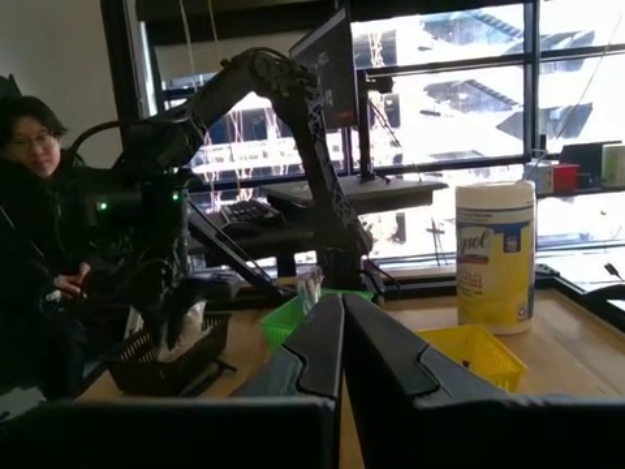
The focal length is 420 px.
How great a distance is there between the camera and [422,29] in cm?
337.7

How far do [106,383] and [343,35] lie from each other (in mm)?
1023

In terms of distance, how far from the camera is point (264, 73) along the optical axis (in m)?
0.59

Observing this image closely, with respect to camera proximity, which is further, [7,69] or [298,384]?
[7,69]

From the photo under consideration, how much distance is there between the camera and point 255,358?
0.59m

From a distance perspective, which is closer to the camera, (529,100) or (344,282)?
(344,282)

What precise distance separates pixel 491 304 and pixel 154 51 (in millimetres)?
3495

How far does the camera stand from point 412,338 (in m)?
0.08

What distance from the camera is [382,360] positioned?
7.0 centimetres

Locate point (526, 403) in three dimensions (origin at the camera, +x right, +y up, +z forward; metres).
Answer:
(0.018, -0.014, 0.036)

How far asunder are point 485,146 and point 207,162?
2.29 m

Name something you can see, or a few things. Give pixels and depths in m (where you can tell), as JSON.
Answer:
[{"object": "person", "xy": [25, 143]}, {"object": "black basket", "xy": [163, 358], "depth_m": 0.515}]

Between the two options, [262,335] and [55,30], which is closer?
[262,335]

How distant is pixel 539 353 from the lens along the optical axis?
535 millimetres

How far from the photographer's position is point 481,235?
0.57m

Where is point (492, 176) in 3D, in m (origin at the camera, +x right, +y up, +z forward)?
(1.470, 0.472, 3.460)

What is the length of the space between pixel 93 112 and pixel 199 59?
912 mm

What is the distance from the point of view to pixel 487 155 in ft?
11.48
